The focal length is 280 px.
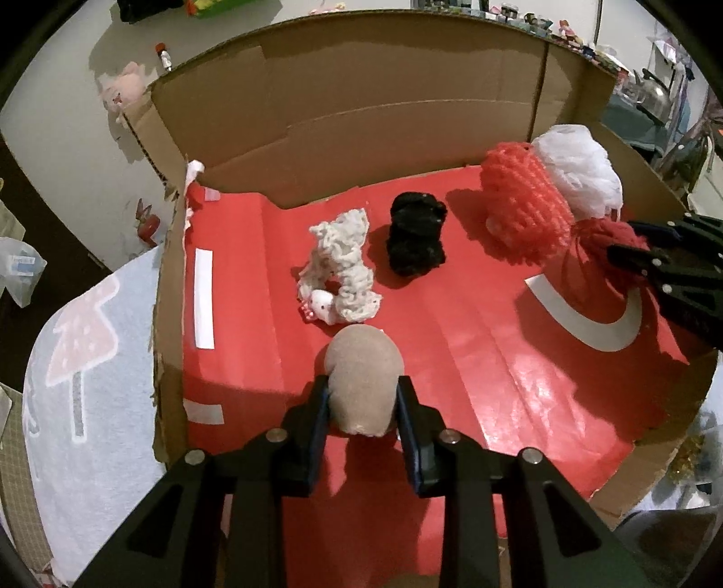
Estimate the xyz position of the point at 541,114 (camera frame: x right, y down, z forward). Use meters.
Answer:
(0.161, -0.180, 0.161)

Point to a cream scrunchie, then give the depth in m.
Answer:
(339, 272), 0.127 m

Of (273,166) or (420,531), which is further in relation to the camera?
(273,166)

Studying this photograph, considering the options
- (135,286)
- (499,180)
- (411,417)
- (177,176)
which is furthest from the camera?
(135,286)

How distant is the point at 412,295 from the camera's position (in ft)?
0.51

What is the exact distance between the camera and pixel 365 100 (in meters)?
0.14

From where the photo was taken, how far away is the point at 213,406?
0.338 ft

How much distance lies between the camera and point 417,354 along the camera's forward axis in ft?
0.46

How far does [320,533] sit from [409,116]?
0.819 feet

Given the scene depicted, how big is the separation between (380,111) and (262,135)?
0.257ft

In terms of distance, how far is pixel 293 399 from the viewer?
4.77 inches

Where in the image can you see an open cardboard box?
(362, 113)

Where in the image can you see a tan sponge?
(364, 371)

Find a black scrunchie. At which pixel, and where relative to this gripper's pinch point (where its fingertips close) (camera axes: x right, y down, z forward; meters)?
(416,235), offset (0.028, -0.076, 0.008)

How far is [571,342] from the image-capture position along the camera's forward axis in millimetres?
133

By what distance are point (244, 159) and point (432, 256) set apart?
0.13 meters

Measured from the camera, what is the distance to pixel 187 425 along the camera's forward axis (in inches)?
3.16

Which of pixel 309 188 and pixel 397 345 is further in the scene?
pixel 309 188

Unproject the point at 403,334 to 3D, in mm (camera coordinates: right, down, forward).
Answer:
(22, 11, 146)

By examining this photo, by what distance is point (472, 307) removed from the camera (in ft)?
0.49

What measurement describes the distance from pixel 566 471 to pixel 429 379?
0.10 metres
